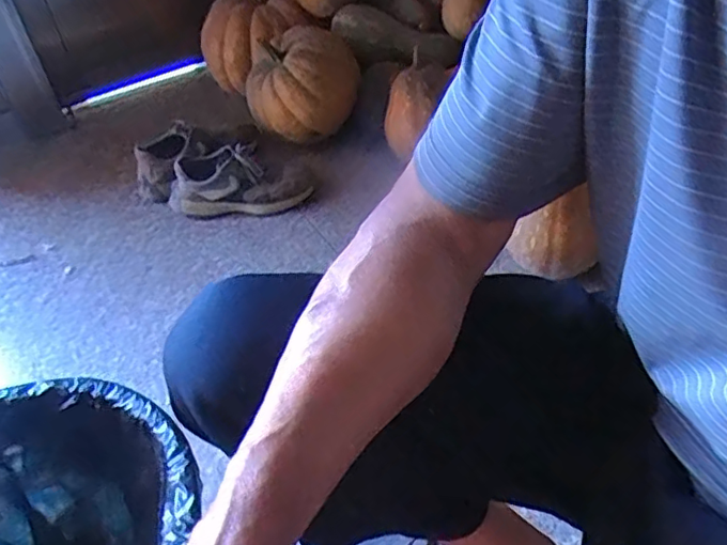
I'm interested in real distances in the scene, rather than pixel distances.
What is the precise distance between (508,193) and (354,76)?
3.170 ft

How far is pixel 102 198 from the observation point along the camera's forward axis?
120.6 cm

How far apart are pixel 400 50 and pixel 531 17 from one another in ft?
3.540

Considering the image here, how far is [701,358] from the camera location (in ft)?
0.976

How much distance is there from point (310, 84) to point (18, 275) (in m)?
0.601

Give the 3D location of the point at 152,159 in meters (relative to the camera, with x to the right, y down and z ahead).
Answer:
(-0.377, -0.201, 1.119)

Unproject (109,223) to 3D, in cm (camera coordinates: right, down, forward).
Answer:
(-46.2, -8.8, 113.9)

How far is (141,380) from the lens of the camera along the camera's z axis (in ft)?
2.877

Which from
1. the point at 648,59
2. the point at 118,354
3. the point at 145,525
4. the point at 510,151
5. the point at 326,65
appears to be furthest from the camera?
the point at 326,65

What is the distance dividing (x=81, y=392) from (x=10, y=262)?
0.679 meters

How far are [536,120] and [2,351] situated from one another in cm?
90.5

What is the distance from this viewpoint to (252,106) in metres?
1.162

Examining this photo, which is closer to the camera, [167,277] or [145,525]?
[145,525]

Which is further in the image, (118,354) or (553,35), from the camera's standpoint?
(118,354)

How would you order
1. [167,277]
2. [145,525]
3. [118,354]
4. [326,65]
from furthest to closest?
[326,65] → [167,277] → [118,354] → [145,525]

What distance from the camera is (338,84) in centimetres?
118.8

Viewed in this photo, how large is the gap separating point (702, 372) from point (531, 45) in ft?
0.571

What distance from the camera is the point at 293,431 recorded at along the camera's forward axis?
0.926 feet

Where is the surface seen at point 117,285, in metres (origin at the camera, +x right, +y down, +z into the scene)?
(-0.407, 0.022, 1.034)

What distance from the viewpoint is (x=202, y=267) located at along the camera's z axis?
104.8 centimetres

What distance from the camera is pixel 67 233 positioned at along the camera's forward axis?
3.678ft

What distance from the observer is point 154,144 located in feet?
3.719

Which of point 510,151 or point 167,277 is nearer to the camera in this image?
point 510,151
